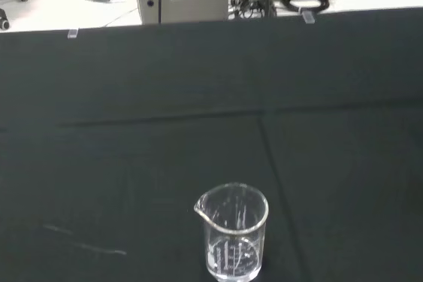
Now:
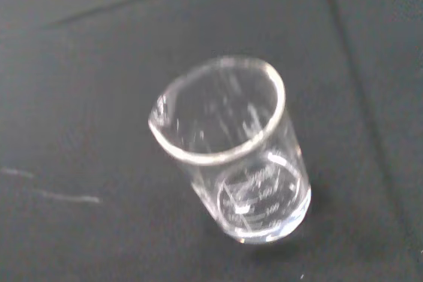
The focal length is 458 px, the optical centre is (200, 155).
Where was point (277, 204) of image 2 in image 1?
[250, 262]
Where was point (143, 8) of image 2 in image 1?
[144, 126]
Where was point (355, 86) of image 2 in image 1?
[283, 204]
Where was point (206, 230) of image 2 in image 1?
[201, 275]
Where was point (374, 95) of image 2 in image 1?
[293, 210]
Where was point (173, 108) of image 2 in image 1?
[206, 203]
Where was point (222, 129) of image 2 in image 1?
[225, 218]
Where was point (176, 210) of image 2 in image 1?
[181, 262]
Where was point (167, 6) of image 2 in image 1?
[162, 129]
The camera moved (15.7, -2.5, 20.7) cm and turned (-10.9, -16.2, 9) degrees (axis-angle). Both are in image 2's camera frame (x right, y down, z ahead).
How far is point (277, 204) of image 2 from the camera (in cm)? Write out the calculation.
Match in image 1: (250, 262)
Lens distortion: small
Without the rotation = (250, 262) rotated by (10.9, 16.2, -9) degrees = (396, 157)
Disparity in x = 396 - 277 = 119 px
Pixels from centre = 396 - 200 = 196 px
Depth = (focal length × move right - pixels from centre × move ahead) / disparity = (458 × 15.7 - 196 × 20.7) / 119 = (7190.6 - 4057.2) / 119 = 3133.4 / 119 = 26.3 cm
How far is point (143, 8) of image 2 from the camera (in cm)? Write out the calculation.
Match in image 1: (144, 126)
Lens distortion: small
Without the rotation = (144, 126) rotated by (10.9, 16.2, -9) degrees = (263, 35)
Disparity in x = 263 - 143 = 120 px
Pixels from centre = 263 - 200 = 63 px
Depth = (focal length × move right - pixels from centre × move ahead) / disparity = (458 × 15.7 - 63 × 20.7) / 120 = (7190.6 - 1304.1) / 120 = 5886.5 / 120 = 49.1 cm
